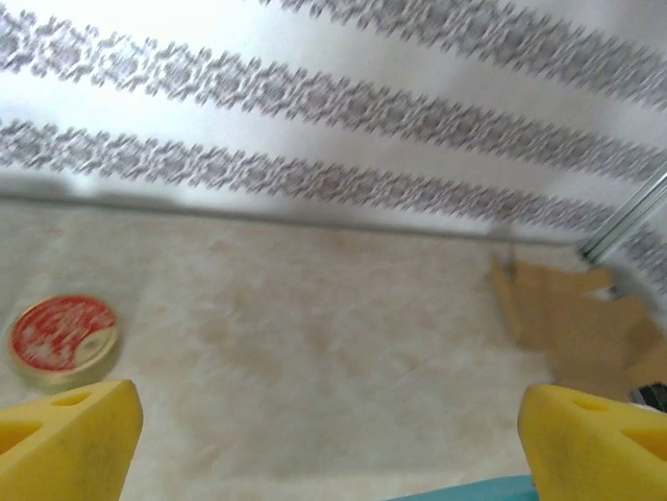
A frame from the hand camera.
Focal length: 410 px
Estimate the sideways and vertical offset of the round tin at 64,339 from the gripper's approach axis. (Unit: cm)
Left: 26.2 centimeters / down: 18.0 centimeters

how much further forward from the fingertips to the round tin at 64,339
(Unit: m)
0.252 meters

